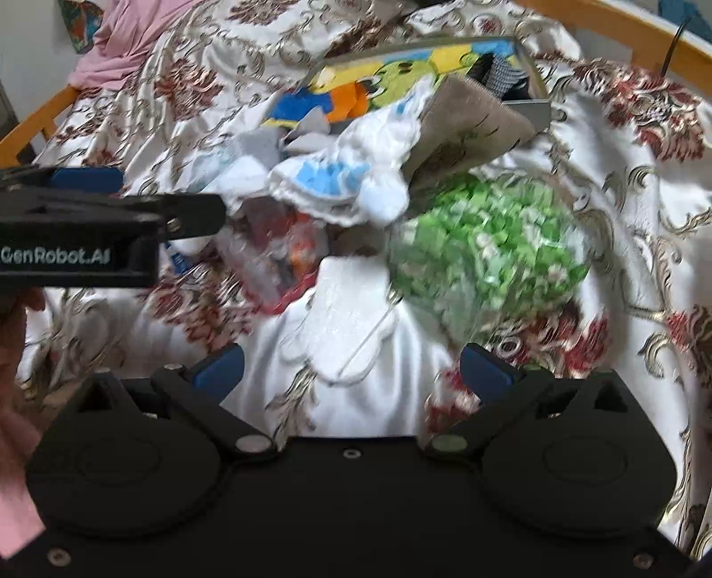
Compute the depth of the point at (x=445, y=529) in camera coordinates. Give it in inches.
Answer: 1.4 inches
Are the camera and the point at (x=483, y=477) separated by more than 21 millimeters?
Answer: yes
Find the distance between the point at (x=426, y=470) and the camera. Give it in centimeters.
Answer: 5.0 centimeters
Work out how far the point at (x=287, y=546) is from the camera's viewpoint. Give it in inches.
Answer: 1.3 inches
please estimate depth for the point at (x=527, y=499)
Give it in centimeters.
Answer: 3.8 centimeters
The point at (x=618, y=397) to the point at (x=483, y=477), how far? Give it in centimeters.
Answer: 5.1 centimeters
